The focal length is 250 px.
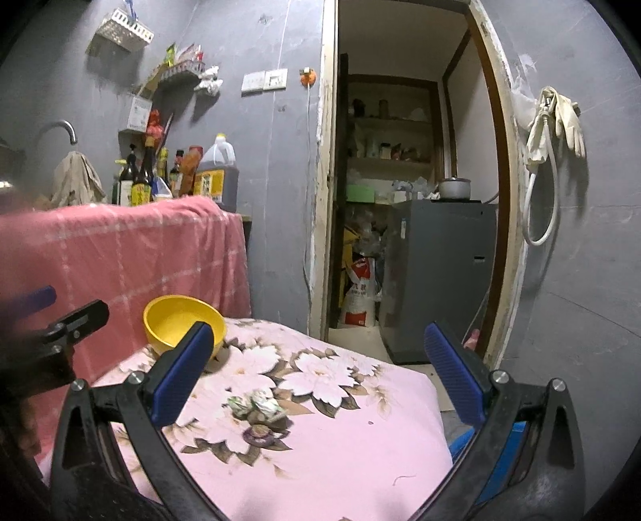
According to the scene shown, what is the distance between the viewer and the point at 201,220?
0.495 m

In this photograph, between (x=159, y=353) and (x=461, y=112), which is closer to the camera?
(x=159, y=353)

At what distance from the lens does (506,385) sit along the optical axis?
5.6 cm

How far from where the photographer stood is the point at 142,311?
1.093ft

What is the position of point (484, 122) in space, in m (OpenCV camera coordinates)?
(0.984, -0.771, 1.027)

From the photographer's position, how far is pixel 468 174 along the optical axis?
4.495 ft

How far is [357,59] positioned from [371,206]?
50.63 inches

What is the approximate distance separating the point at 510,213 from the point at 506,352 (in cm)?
53.1

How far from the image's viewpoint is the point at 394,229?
1336 mm

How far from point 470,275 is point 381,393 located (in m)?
0.993

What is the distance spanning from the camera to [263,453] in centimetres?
20.0

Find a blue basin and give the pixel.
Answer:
(510, 457)

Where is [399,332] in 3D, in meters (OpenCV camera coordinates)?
(0.413, 0.387, 1.131)

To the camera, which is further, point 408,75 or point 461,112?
point 408,75

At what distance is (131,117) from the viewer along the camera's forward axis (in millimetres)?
613

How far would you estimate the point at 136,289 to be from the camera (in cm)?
32.3

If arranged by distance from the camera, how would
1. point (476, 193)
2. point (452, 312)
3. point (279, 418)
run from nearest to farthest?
point (279, 418) < point (452, 312) < point (476, 193)

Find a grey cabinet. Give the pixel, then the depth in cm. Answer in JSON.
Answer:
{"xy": [439, 272], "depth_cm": 105.5}

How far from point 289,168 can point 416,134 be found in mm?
1607
